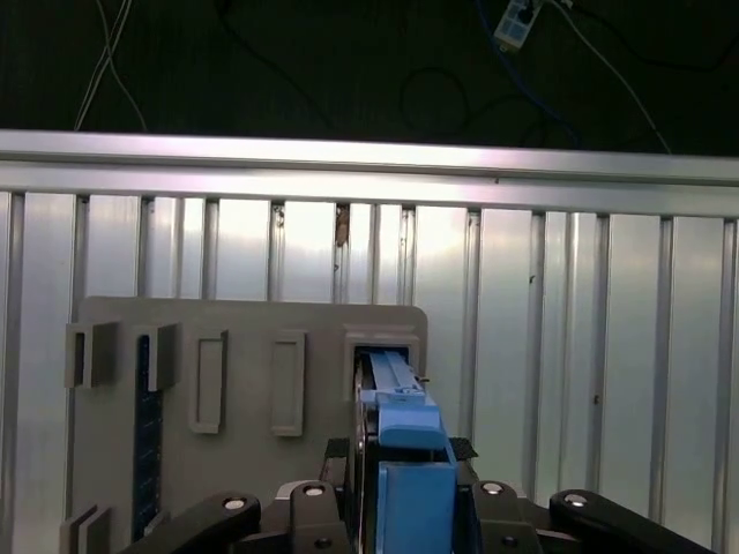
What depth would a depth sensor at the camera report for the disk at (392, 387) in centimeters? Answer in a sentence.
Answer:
From where the picture was taken, the disk at (392, 387) is about 16.4 centimeters away.
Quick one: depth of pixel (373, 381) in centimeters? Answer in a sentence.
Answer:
As far as I can tell, pixel (373, 381) is 18.4 centimeters from the camera.
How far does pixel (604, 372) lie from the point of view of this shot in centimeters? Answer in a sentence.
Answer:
Relative to the camera, pixel (604, 372) sits at a depth of 27.9 centimeters.
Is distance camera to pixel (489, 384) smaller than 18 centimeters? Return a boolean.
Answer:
False
